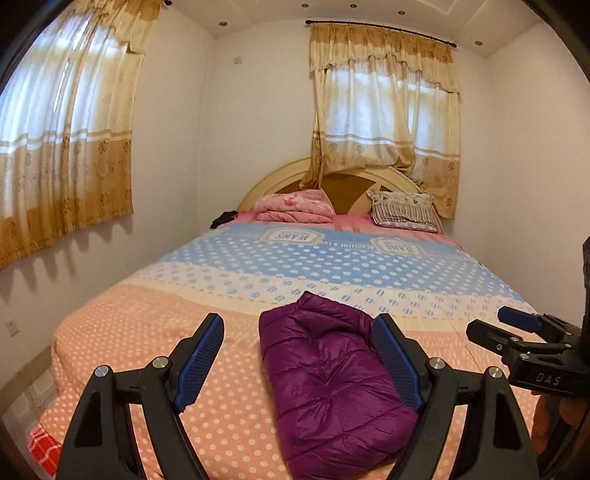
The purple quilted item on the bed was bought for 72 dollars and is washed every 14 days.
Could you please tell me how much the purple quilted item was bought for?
The purple quilted item was bought for 72 dollars.
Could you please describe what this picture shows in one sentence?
A wide-angle view of a bedroom shows a bed with a patterned spread, a purple quilted item lying on it, curtained windows, and black gripper arms with blue pads in the foreground.
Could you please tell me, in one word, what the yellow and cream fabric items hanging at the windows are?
Curtains
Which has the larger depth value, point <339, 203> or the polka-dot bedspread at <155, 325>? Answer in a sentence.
Seen from the camera, of point <339, 203> and the polka-dot bedspread at <155, 325> the further one is point <339, 203>.
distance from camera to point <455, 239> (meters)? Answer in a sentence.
The z-distance from the camera to point <455, 239> is 1.795 m.
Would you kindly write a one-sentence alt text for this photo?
A bedroom with pale walls and a large bed, seen between the dark jaws of a gripper.
